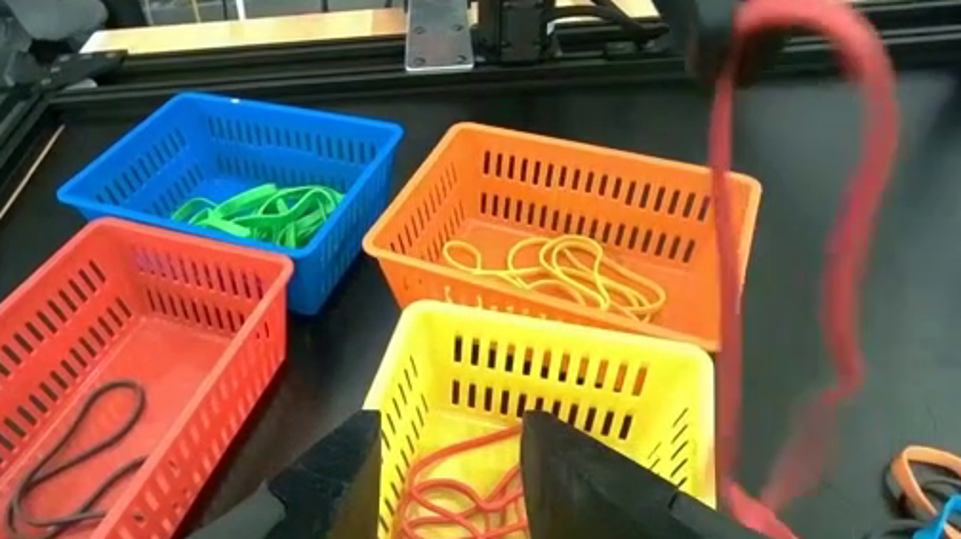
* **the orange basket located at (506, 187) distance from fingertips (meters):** 0.255
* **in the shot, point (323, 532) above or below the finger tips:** below
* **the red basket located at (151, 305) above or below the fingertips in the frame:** above
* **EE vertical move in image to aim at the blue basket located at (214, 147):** up
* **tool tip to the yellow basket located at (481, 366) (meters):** 0.144
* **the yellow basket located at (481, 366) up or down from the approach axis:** down
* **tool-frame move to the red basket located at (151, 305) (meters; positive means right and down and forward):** (-0.141, 0.043, 0.210)
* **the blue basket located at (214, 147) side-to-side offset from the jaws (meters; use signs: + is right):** -0.130
